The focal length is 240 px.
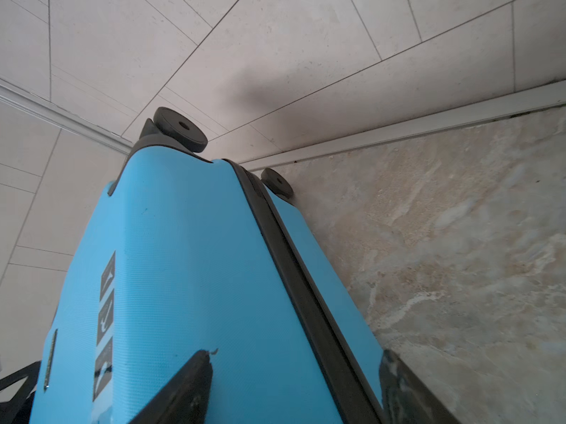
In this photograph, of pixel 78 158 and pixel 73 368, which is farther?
pixel 78 158

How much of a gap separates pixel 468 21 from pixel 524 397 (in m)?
0.268

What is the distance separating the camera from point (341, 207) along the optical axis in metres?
0.319

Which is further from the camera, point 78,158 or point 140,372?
point 78,158

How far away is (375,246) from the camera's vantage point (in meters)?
0.270

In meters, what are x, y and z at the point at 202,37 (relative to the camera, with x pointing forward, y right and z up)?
(0.283, -0.090, 0.182)

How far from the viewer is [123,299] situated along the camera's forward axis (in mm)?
121

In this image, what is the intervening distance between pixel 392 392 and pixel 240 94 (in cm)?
36.4

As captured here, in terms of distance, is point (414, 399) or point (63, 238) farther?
point (63, 238)

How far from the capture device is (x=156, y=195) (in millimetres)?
159

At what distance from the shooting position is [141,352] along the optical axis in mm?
103

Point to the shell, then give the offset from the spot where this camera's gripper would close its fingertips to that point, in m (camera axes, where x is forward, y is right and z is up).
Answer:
(182, 257), offset (0.044, -0.058, 0.032)

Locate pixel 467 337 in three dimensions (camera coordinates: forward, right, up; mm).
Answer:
(189, 154, -98)

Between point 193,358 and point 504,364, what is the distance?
22.5 centimetres

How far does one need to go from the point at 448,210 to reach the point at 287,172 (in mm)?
251

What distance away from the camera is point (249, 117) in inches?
15.75

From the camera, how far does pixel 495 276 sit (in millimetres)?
189

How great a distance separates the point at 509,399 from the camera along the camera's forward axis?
0.161 metres
